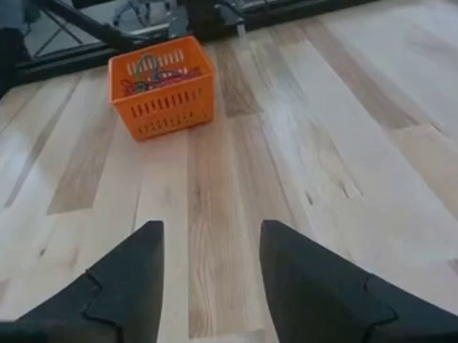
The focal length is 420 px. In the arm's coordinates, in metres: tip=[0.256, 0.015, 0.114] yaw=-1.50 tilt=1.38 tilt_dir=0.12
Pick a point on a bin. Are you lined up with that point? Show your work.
Bin: pixel (169, 106)
Going straight down, the gripper lands: below the image
Error right in the image ≈ -0.040 m
Error up in the image ≈ 0.318 m
Image right, in the arm's axes = (cos(yaw), sin(yaw)) = (cos(-1.50), sin(-1.50)) = (0.071, -0.997)
Image up, in the arm's axes = (-sin(yaw), cos(yaw)) = (0.997, 0.071)
Move = error right × image right + error up × image up = -0.040 × (0.071, -0.997) + 0.318 × (0.997, 0.071) = (0.314, 0.062) m
Goal = tip + move = (0.256, 0.015) + (0.314, 0.062) = (0.570, 0.077) m
Length of the move = √(0.314² + 0.062²) = 0.320 m
Lined up (within 0.02 m)? 0.320 ≥ 0.02, so no
